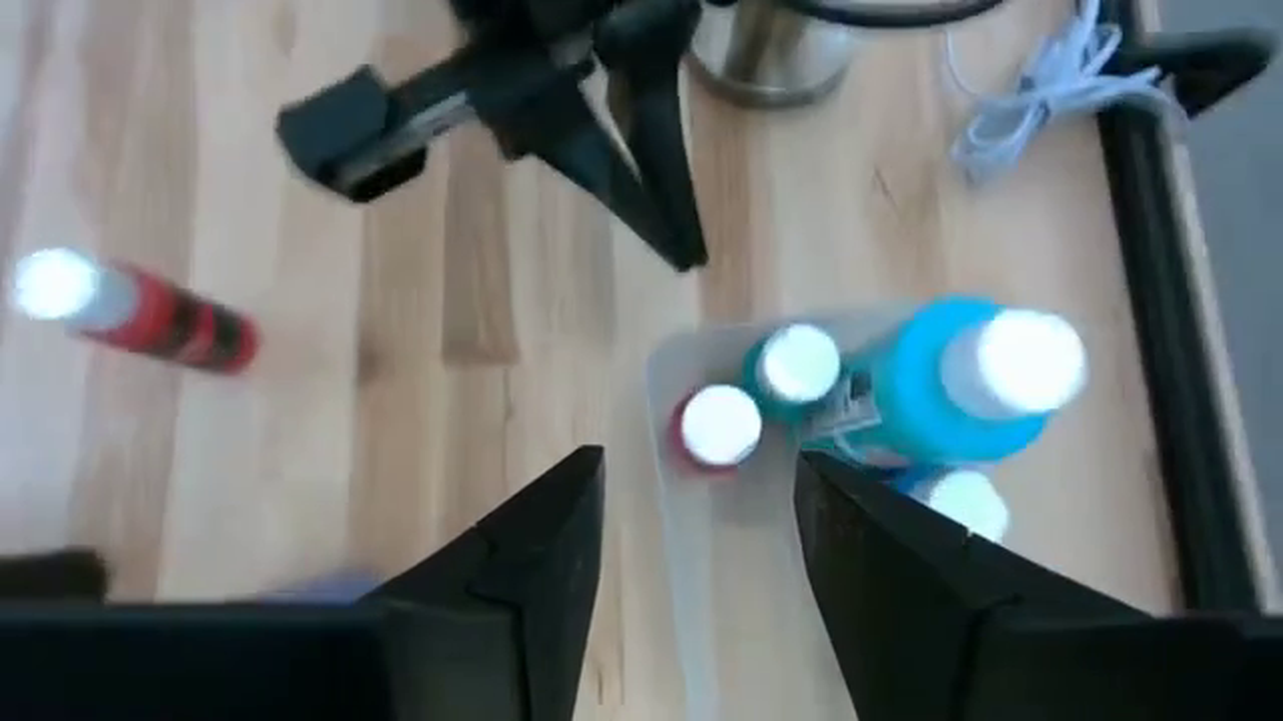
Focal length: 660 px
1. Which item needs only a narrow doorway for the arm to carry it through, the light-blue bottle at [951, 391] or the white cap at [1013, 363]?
the white cap
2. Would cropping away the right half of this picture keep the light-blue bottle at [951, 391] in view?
no
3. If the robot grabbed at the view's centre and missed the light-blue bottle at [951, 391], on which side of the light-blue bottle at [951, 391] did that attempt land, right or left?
left
